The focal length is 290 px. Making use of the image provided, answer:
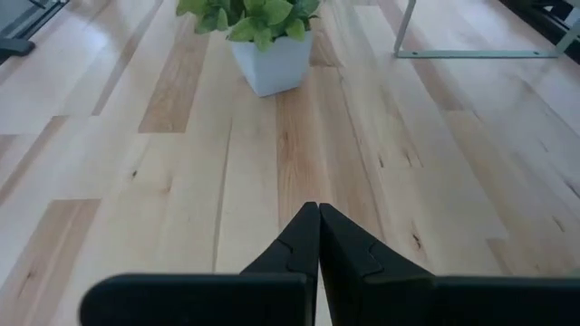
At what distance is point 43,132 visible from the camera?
0.277 meters

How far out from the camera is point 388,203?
0.791ft

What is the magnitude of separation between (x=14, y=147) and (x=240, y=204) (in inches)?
8.52

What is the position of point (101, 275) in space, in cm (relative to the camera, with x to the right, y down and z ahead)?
(-12.5, 7.4, 19.5)

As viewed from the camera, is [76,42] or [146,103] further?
[76,42]

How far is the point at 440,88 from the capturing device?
34.8 cm

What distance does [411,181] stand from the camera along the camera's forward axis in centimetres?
25.7

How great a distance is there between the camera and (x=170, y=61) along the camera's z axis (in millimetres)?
364

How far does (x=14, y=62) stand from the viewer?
34.9cm

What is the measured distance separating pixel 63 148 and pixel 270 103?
0.198 meters

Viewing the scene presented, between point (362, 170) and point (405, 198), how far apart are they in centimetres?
4.3

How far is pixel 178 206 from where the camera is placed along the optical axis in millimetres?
231

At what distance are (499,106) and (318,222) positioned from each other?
344 mm

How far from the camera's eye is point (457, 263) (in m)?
0.210

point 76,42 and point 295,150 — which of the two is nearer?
point 295,150

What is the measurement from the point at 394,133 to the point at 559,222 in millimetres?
149

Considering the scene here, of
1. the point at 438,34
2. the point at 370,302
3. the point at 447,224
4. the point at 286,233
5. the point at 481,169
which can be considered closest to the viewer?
the point at 370,302

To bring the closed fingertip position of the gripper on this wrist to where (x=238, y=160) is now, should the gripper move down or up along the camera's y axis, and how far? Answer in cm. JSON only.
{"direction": "up", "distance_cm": 2.2}

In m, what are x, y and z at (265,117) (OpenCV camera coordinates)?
(-0.024, -0.049, 0.303)

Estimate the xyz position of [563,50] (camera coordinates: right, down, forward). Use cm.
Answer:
(38.2, -16.1, 41.0)

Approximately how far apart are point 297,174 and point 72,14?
17.34 inches

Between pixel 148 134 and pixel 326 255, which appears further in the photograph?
pixel 148 134

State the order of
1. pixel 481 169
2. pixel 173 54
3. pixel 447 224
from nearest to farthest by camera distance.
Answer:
pixel 447 224 < pixel 481 169 < pixel 173 54

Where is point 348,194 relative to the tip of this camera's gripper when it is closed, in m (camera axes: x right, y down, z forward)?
(0.038, 0.006, 0.136)

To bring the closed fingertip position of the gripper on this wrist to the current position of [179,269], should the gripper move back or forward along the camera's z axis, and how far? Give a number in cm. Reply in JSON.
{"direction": "forward", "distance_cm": 9.1}

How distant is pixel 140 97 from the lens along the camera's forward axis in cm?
31.6

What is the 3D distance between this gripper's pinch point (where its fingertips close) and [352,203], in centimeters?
13.7
